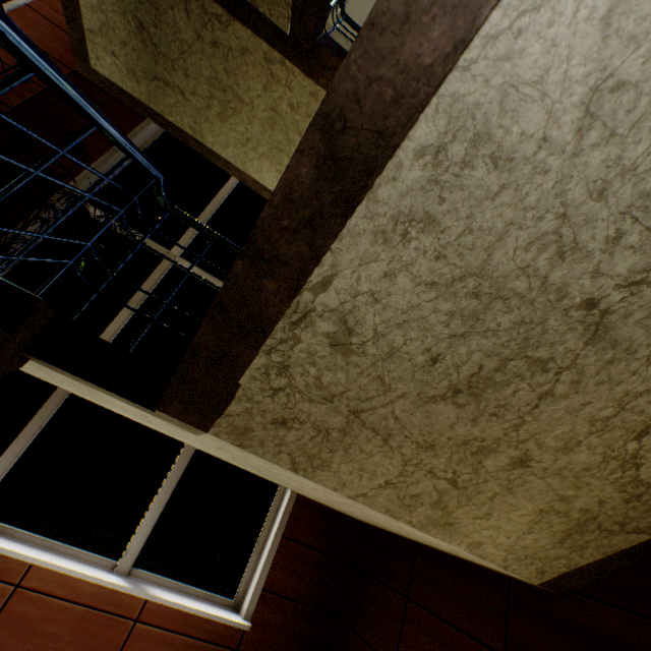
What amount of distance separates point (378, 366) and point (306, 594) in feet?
11.9

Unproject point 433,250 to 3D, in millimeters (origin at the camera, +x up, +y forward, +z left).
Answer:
(231, 1006, -335)

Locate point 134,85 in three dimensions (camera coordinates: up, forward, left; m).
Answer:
(3.08, 4.19, 2.45)

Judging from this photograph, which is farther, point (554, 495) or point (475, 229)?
point (554, 495)

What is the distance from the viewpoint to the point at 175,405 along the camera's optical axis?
1416 millimetres

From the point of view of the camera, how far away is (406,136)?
857 mm

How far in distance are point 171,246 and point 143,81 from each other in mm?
2049

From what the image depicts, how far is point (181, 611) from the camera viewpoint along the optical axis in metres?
3.05

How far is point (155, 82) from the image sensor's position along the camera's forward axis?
4.05 meters

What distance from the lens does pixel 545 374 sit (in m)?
1.22

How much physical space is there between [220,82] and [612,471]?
4849 mm

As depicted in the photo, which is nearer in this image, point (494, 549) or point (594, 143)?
point (594, 143)

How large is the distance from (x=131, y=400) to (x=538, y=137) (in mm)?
1829

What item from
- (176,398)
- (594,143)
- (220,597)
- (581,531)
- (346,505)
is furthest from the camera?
(220,597)

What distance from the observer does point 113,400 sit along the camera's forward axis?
1.93m

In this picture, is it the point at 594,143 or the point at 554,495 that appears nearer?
the point at 594,143

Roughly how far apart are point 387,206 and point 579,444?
1.32m

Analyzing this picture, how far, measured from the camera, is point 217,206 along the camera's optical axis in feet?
15.5

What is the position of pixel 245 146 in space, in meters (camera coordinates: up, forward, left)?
(2.39, 4.35, 1.07)

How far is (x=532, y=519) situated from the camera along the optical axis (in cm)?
169

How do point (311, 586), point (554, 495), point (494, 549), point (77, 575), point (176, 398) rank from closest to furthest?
point (176, 398) → point (554, 495) → point (494, 549) → point (77, 575) → point (311, 586)

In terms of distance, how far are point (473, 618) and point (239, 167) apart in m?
5.51

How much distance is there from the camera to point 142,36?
3.63 metres
